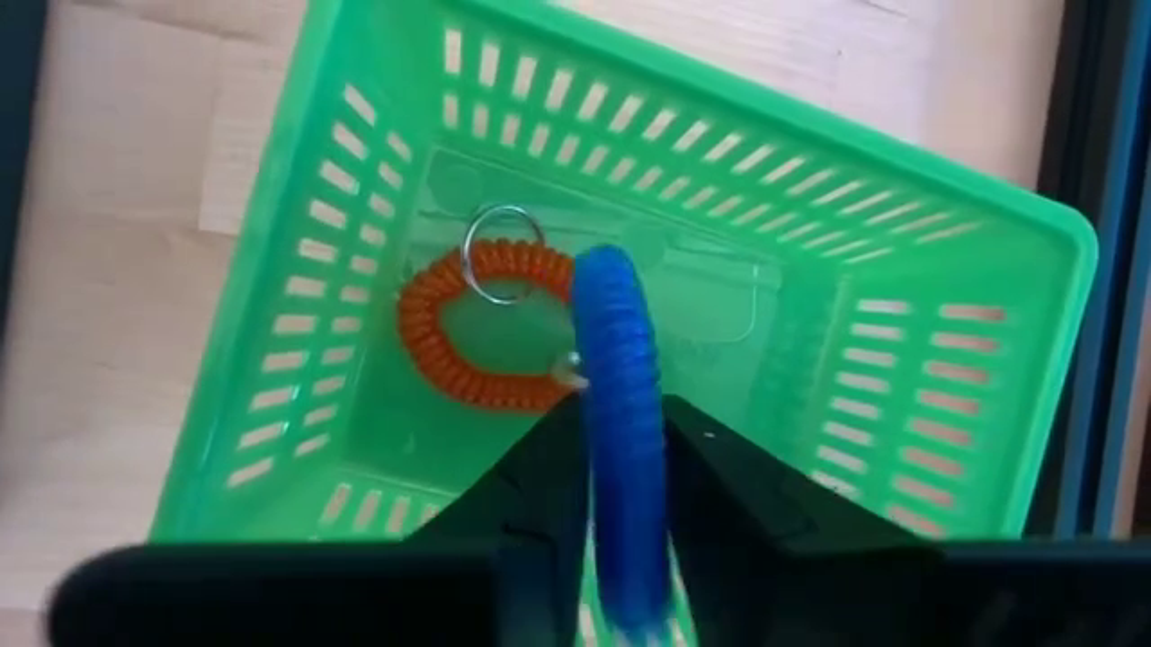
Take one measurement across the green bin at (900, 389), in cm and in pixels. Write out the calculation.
Real size ≈ 15.9 cm
Edge pixels: (232, 270), (1094, 270)
Size in the image = 1094 - 232 = 862 px
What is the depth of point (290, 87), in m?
0.090
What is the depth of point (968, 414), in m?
0.128
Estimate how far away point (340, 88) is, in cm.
9.9
